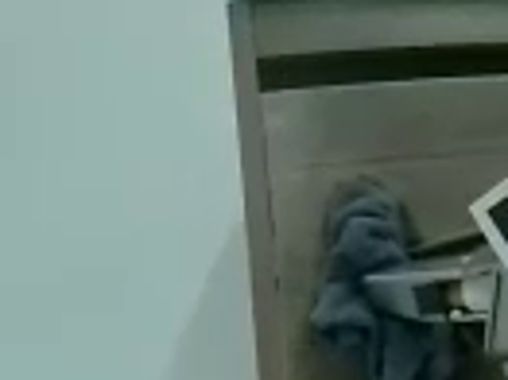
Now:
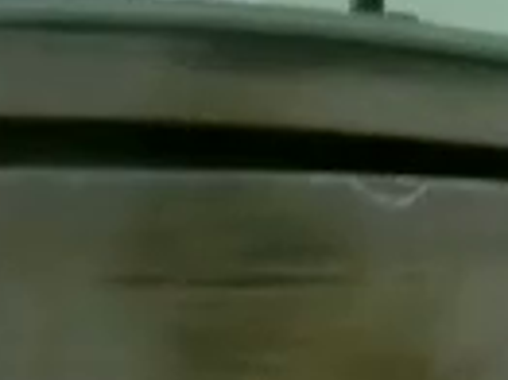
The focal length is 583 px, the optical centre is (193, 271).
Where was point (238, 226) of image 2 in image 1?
[454, 116]
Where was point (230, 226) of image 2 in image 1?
[448, 116]
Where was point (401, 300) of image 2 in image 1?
out of view
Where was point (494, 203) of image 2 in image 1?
out of view
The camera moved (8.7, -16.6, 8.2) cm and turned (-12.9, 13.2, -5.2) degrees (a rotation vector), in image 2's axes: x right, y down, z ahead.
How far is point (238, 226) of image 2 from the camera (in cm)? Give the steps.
Same point in image 1: (454, 116)
Lens distortion: too large to triangulate
Estimated depth ~ 31.8 cm
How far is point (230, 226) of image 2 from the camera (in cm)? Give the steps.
Same point in image 1: (448, 116)
Lens distortion: too large to triangulate
Estimated depth ~ 31.8 cm
